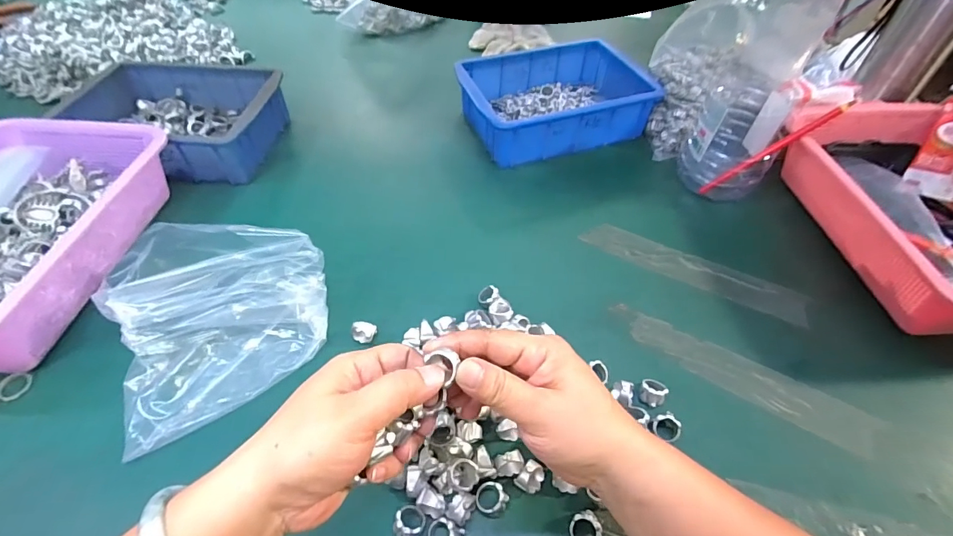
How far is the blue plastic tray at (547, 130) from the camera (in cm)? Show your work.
Endpoints: (466, 121), (660, 85)
Actual size ≈ 28.3 cm
Size in the image = √((660 - 466)² + (121 - 85)²) = 197 px
Focal length ≈ 430 px
Depth = focal length · actual size / size in the image = 430 · 28.3 / 197 = 61.8 cm
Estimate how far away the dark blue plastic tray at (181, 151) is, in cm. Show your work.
Endpoints: (47, 112), (285, 129)
Actual size ≈ 32.2 cm
Size in the image = √((285 - 47)² + (129 - 112)²) = 239 px
Depth = focal length · actual size / size in the image = 430 · 32.2 / 239 = 57.9 cm
